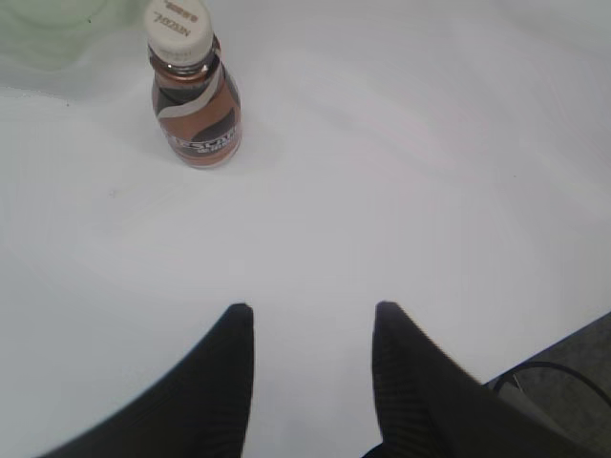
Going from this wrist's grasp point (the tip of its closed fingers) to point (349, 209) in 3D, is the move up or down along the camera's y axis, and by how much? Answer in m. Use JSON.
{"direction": "up", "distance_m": 0.035}

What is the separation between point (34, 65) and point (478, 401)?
0.420 meters

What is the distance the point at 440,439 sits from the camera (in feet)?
0.217

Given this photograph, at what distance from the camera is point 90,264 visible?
35.9cm

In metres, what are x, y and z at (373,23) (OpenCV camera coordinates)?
(0.061, -0.172, 0.427)

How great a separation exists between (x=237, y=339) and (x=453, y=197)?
342mm

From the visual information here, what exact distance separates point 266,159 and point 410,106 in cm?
13.7

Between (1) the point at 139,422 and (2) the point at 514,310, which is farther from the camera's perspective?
(2) the point at 514,310

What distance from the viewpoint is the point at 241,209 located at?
1.250 feet

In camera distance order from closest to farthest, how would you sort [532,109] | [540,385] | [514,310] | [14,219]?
[14,219]
[514,310]
[532,109]
[540,385]

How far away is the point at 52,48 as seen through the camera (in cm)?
38.5

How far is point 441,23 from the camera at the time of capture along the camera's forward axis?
1.429ft

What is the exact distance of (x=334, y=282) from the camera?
38.0 centimetres

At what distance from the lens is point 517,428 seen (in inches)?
2.65

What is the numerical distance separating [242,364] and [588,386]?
1.261m

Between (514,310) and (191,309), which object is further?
(514,310)

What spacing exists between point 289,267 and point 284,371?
8.0cm

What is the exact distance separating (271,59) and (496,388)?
0.337 meters

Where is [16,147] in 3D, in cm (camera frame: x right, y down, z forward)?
(-22.5, -5.1, 36.9)

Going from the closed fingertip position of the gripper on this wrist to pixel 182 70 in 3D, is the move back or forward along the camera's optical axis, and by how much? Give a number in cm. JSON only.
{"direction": "forward", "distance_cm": 12.8}

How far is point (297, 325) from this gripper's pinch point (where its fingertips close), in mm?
256

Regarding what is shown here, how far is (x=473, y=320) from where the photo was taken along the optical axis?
15.28 inches

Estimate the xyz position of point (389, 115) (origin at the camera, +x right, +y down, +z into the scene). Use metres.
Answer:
(0.073, -0.085, 0.412)

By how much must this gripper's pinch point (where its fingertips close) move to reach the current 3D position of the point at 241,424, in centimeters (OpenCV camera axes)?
(-1.6, 1.4, -1.7)

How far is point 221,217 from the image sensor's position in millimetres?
378

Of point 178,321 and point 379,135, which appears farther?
point 379,135

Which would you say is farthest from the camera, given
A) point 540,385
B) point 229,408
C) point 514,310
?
point 540,385
